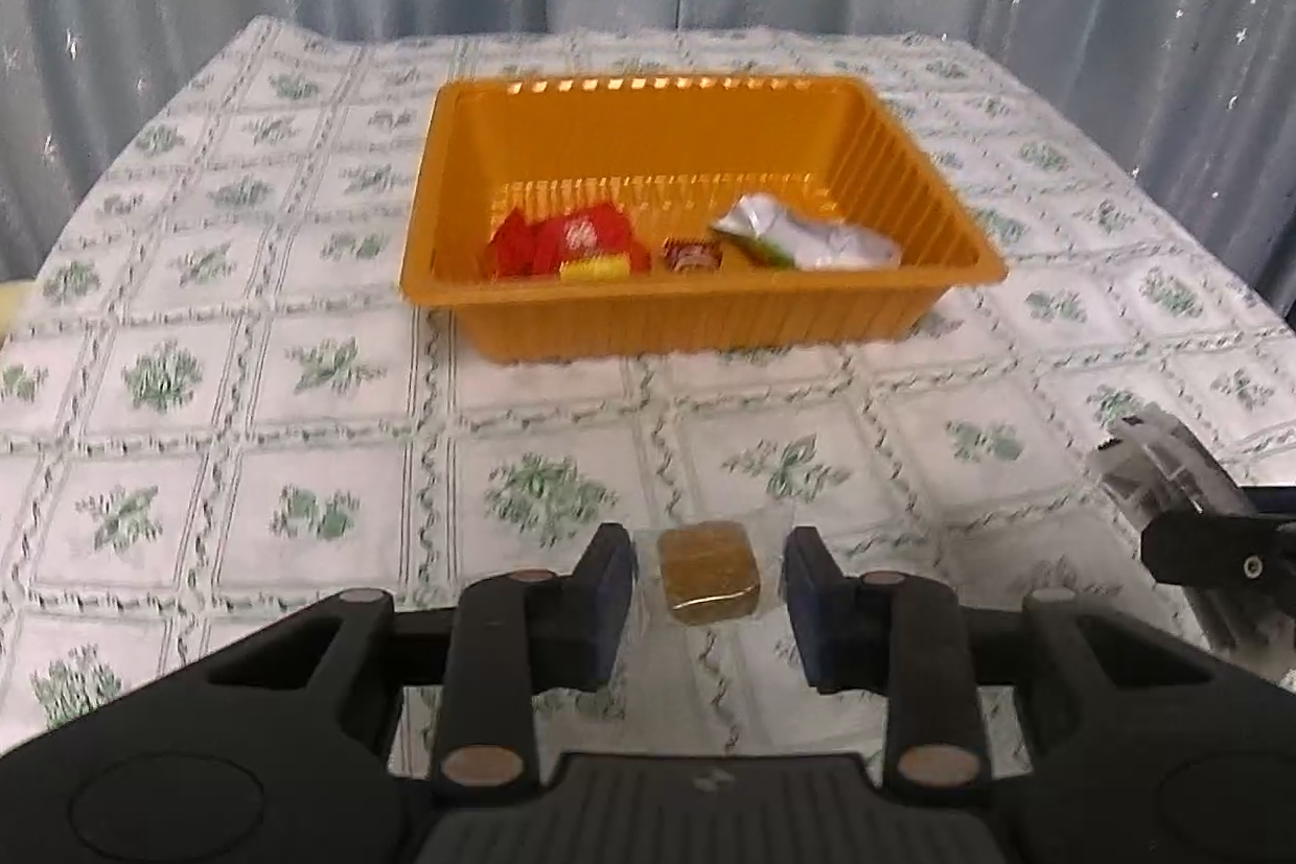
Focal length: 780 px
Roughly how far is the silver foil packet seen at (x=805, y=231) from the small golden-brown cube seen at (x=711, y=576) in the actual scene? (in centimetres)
28.6 centimetres
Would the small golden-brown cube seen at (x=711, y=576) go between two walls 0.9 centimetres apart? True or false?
False
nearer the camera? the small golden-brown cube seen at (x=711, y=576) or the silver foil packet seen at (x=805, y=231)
The small golden-brown cube
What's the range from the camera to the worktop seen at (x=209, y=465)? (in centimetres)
29.7 centimetres
